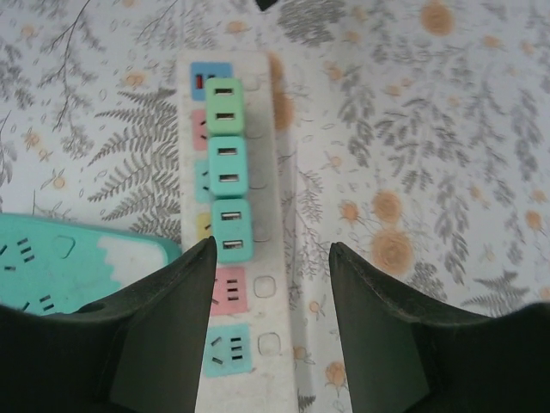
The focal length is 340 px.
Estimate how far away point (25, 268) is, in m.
0.23
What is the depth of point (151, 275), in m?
0.10
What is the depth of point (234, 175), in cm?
22.3
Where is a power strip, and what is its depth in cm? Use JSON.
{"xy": [247, 376], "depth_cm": 24.2}
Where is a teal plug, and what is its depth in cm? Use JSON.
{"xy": [232, 214], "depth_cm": 21.6}
